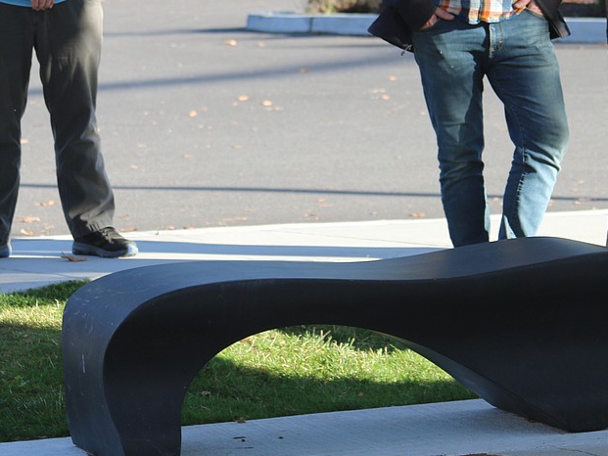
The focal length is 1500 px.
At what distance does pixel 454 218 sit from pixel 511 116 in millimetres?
485

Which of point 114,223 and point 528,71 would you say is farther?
point 114,223

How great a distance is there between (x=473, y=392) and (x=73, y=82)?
2.90m

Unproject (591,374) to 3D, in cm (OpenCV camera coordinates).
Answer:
(95, 48, 494)

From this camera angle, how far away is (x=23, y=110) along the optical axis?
7419 millimetres

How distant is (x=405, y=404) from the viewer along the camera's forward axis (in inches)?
212

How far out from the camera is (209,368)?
5.66m

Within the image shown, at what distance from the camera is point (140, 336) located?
4.41 meters

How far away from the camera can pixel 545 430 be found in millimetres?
4995

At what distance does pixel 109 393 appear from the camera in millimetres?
4436

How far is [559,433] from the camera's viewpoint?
4.95 m

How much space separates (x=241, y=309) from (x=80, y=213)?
3231 mm

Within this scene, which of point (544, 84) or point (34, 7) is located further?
point (34, 7)

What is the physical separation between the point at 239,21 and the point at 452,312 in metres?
17.9

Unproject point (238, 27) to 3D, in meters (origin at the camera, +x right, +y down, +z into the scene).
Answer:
(-0.94, -2.86, 21.52)

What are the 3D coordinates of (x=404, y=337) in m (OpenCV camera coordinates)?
(0.32, 0.35, 4.75)

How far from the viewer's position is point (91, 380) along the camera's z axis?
14.8 ft

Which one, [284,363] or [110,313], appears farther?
[284,363]

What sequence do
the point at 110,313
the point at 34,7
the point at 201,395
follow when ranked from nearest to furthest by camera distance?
the point at 110,313
the point at 201,395
the point at 34,7

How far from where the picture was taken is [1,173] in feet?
24.5

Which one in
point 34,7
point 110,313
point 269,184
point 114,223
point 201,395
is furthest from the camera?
point 269,184

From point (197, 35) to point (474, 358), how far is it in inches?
625

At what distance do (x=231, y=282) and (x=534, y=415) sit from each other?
125cm
